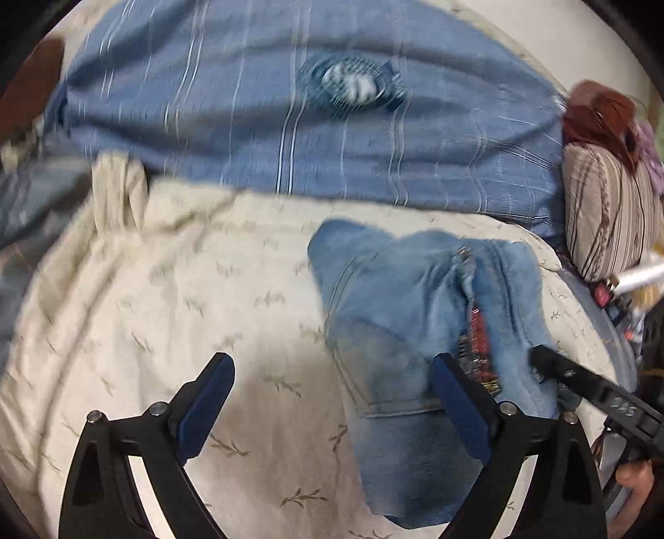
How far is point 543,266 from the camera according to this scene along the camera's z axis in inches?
12.58

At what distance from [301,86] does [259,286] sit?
0.26 m

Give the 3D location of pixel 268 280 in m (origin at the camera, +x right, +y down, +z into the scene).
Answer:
(-0.055, -0.003, 0.219)

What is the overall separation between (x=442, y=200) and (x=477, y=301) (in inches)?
9.55

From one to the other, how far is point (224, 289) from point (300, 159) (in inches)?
8.19

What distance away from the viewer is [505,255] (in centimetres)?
18.0

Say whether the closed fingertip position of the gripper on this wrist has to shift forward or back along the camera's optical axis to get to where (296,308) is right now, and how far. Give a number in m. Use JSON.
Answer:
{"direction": "forward", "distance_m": 0.073}

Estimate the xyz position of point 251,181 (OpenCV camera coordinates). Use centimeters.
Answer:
(-9.9, -12.8, 28.8)

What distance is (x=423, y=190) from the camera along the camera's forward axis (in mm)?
337

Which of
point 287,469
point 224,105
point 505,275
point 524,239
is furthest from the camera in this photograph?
point 524,239

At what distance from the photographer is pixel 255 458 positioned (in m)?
0.12

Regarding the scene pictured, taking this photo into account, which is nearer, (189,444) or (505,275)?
(189,444)

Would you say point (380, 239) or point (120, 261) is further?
point (120, 261)

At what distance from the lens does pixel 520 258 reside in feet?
0.59

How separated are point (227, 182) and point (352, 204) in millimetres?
162

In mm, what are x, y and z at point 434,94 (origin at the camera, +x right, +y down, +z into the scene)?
(165, -303, 296)

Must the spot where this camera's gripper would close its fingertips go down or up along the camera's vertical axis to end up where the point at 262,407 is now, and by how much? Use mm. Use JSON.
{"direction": "down", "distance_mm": 43}

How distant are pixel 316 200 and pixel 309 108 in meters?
0.12

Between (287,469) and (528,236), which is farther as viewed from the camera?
(528,236)

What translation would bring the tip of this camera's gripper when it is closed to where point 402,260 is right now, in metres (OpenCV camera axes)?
(0.046, -0.050, 0.027)

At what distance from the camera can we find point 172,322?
0.17 metres

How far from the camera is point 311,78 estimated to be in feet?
0.84

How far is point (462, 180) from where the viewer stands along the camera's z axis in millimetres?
351

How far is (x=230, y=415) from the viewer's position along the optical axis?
0.445 feet

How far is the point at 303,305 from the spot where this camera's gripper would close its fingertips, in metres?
0.08

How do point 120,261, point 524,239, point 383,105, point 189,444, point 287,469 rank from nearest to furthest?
point 189,444 → point 287,469 → point 120,261 → point 383,105 → point 524,239

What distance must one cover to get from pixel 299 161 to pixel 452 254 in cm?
23.6
